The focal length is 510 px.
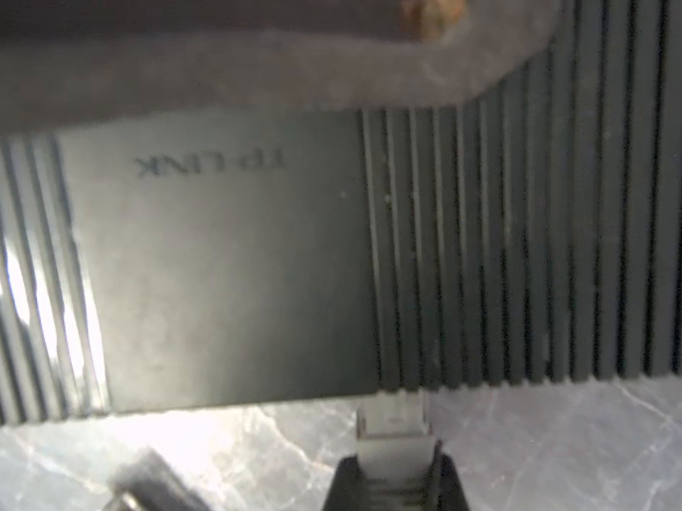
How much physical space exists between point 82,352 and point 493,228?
5.8 centimetres

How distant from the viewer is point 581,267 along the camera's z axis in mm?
66

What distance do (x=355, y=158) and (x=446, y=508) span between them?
5.4cm

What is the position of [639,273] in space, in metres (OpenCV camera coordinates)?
(0.040, 0.002, 0.065)

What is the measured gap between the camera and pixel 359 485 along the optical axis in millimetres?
88

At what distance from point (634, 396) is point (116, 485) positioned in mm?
108

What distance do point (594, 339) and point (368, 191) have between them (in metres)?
0.038

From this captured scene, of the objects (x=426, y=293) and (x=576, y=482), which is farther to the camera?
(x=576, y=482)

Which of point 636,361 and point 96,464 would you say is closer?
point 636,361

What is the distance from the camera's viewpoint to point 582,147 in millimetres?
61

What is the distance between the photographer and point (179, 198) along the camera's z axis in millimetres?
67

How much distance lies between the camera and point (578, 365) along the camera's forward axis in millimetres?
70

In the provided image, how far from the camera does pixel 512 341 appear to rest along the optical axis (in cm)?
6.9

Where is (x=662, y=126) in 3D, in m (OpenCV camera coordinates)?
(0.041, -0.015, 0.059)

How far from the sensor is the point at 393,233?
0.067 metres

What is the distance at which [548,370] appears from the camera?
0.238ft

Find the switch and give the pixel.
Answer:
(219, 267)
